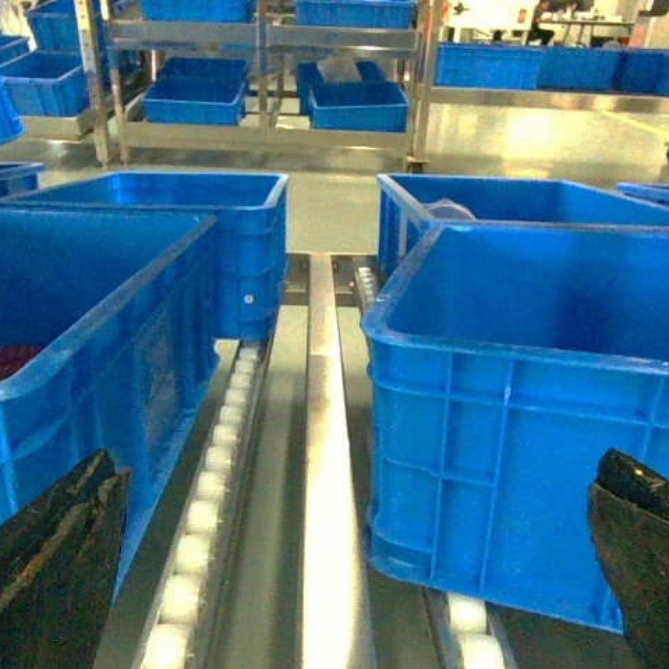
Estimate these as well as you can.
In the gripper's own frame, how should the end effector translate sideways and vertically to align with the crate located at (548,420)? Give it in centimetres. right by 10.6 cm, down by 9.6 cm
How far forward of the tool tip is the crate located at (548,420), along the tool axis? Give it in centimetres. 13.7 cm
